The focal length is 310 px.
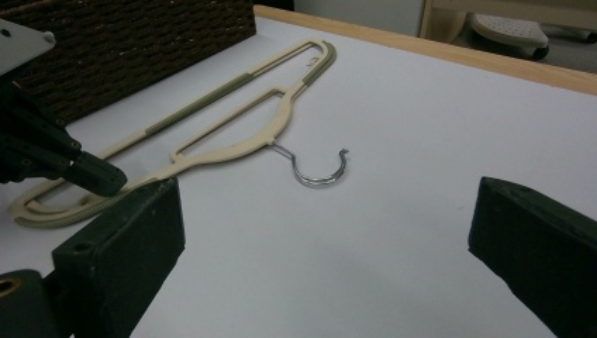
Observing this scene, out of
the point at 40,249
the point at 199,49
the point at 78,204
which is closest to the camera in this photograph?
the point at 40,249

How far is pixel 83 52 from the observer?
34.5 cm

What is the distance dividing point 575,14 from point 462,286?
4.438 feet

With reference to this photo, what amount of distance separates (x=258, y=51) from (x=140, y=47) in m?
0.163

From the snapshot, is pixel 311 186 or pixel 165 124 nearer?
pixel 311 186

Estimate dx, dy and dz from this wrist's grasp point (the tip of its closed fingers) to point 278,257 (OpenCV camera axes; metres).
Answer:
(-0.023, 0.054, 0.107)

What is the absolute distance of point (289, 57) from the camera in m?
0.438

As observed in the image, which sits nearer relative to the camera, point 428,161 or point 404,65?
point 428,161

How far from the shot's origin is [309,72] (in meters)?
0.391

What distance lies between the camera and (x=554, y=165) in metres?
0.257

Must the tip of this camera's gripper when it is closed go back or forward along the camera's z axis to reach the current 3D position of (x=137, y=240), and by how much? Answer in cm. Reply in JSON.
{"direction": "back", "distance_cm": 4.2}

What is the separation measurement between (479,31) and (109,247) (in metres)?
1.955

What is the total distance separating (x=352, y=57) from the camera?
425 mm

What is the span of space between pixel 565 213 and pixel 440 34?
68.06 inches

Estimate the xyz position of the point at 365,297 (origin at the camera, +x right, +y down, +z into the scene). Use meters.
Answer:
(0.043, 0.082, 0.194)

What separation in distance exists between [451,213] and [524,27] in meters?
1.759

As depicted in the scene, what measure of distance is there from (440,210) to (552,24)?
131.3 centimetres

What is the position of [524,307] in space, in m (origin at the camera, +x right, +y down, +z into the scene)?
(0.136, 0.082, 0.181)

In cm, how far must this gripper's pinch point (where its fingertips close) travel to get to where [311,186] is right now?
15.2

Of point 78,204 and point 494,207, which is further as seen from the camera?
point 78,204

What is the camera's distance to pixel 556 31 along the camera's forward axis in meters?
1.571

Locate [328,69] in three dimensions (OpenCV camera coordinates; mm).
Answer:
(42, -133, 405)

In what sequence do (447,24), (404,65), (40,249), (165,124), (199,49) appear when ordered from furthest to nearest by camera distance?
(447,24)
(199,49)
(404,65)
(165,124)
(40,249)

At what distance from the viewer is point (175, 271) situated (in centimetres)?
21.9

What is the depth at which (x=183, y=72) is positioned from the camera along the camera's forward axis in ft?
1.430

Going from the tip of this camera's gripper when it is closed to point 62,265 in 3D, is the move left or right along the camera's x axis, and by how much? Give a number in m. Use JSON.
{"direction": "left", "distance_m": 0.053}

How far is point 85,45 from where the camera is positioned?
0.343 meters
